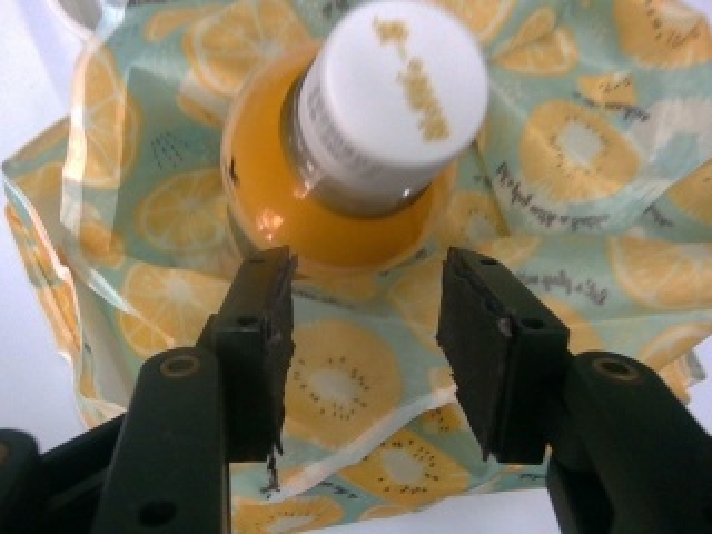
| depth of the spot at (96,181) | 0.173 m. |
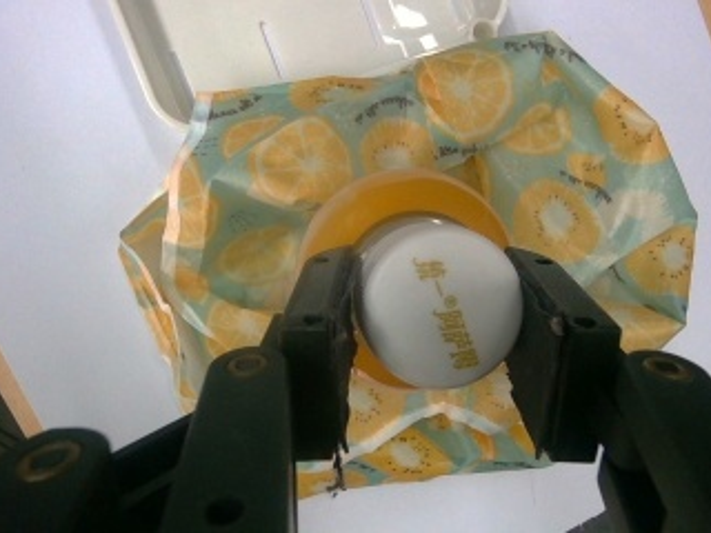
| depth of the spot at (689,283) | 0.221 m. |
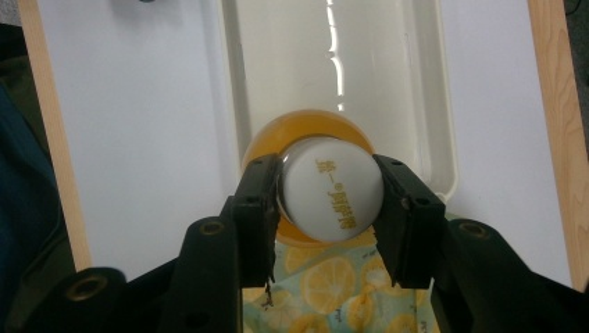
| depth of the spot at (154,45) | 0.281 m. |
